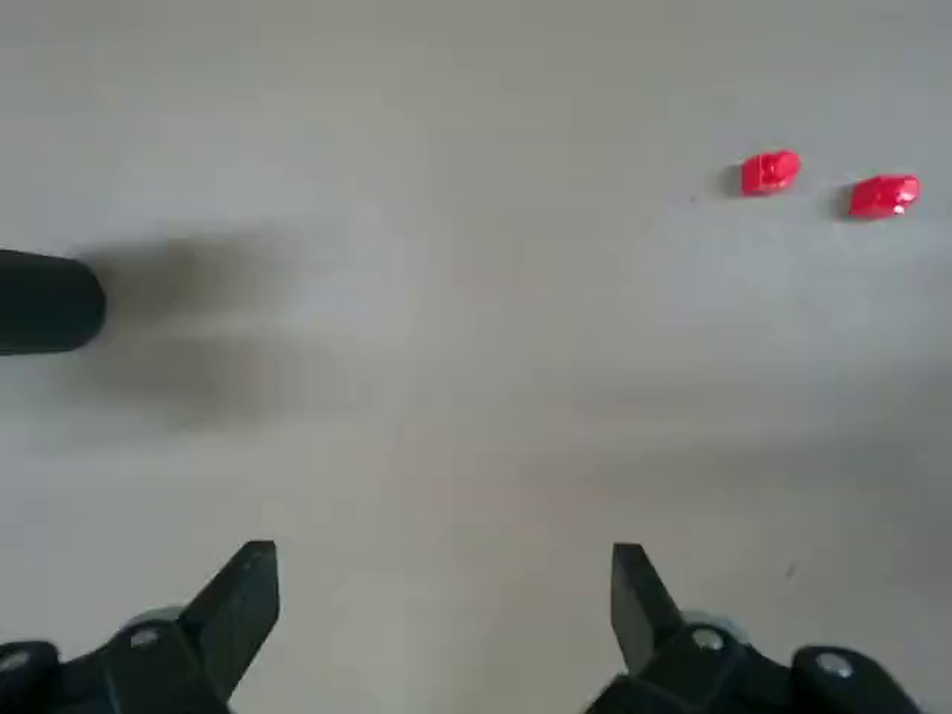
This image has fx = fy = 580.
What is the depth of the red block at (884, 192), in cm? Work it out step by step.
Actual size ≈ 3.9 cm
Edge pixels: (884, 174), (884, 216)
Size in pixels = 216 − 174 = 42 px
Distance = focal length × actual size ÷ size in pixels = 580 × 3.9 ÷ 42 = 53.9 cm
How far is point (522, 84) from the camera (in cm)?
57.4
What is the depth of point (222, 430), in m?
0.599
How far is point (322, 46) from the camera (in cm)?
57.3
